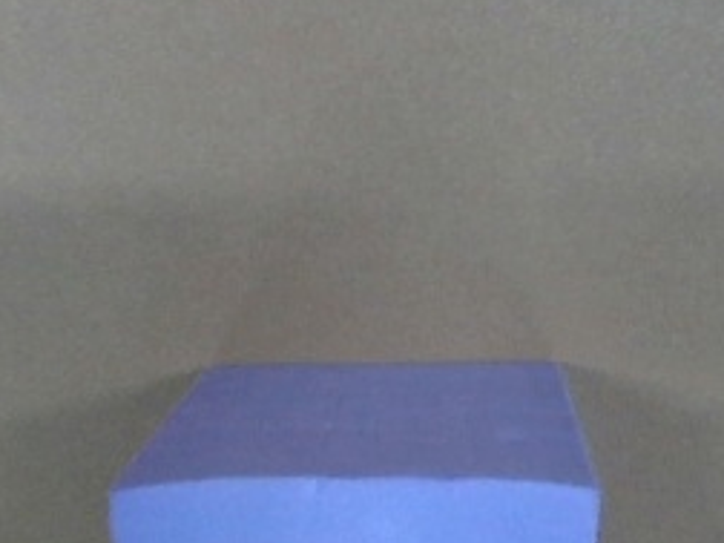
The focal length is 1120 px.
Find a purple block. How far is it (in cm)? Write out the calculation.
Pixel: (305, 504)
Endpoints: (113, 507), (598, 500)
Apparent size = √((598 − 113)² + (507 − 500)²) = 485 px
True size ≈ 5.7 cm
Distance from the camera = focal length × true size / apparent size = 1120 × 5.7 / 485 = 13.2 cm
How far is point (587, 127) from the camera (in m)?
0.187
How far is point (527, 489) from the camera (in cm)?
13.0
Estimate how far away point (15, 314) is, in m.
0.189
